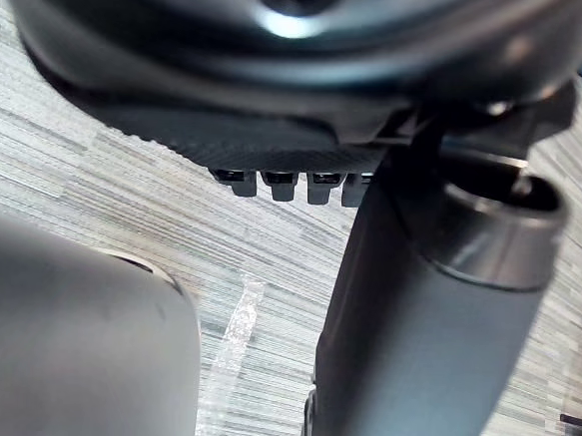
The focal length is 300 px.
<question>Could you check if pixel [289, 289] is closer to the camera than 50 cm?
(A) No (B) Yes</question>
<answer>(A)</answer>
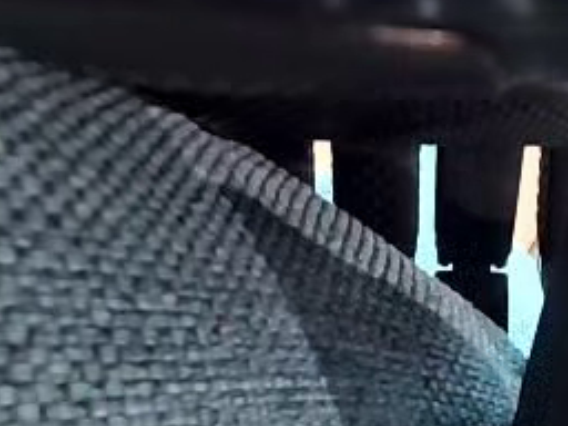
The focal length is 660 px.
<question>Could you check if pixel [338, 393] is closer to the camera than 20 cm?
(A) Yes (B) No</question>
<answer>(A)</answer>
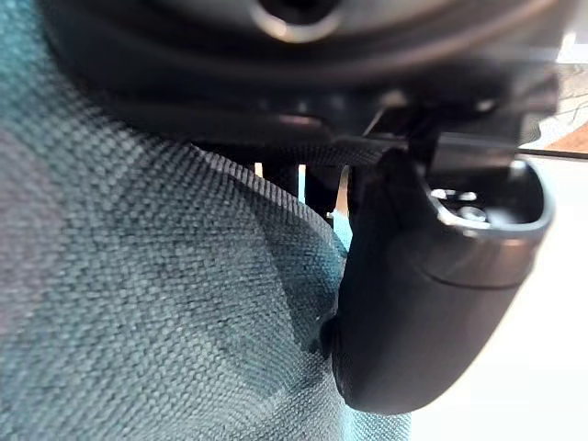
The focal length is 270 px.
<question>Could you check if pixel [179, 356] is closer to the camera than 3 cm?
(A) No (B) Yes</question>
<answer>(A)</answer>
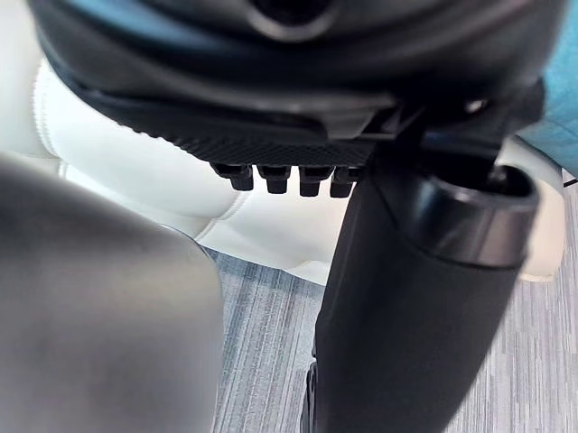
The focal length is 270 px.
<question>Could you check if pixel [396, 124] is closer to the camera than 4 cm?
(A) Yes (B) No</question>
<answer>(B)</answer>
